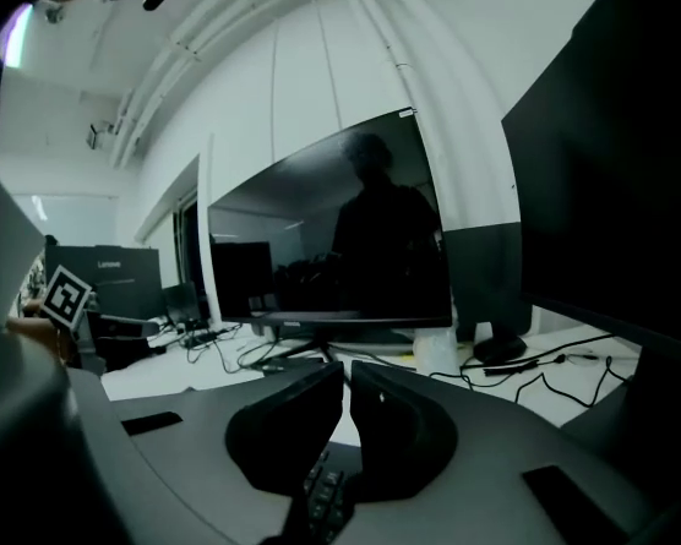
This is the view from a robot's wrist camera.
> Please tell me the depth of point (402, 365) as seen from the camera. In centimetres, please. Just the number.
33.1
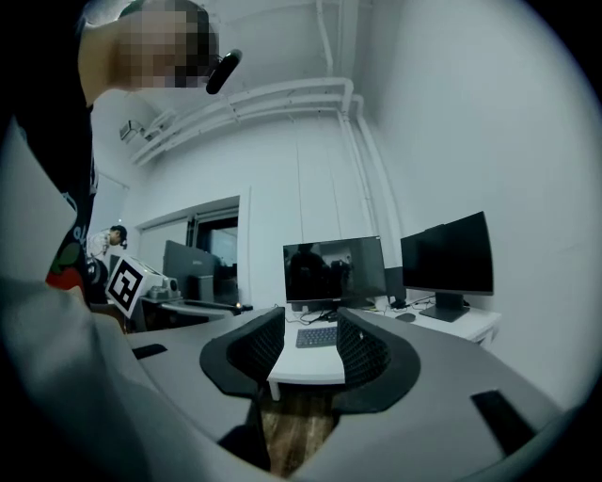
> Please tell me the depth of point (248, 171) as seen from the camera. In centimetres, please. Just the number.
135.4
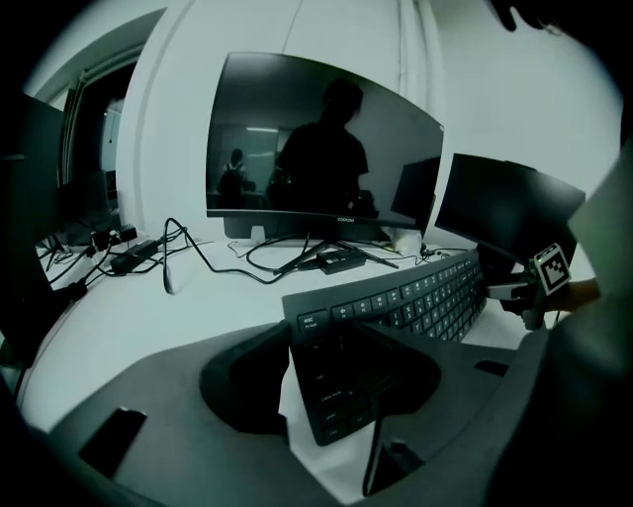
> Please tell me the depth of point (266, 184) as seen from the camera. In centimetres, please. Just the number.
27.4
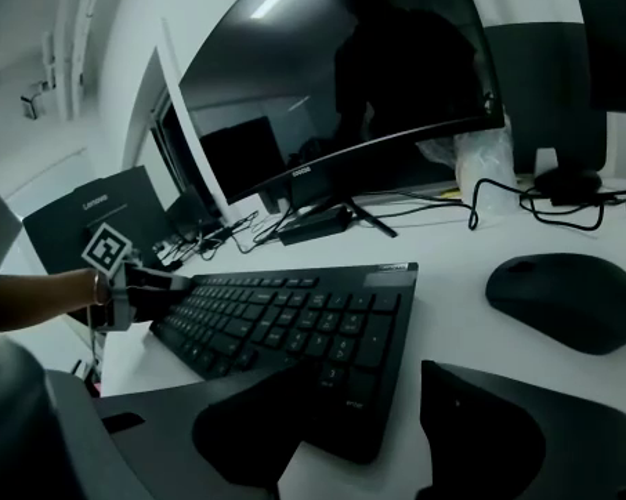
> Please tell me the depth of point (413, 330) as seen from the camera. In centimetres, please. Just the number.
13.1
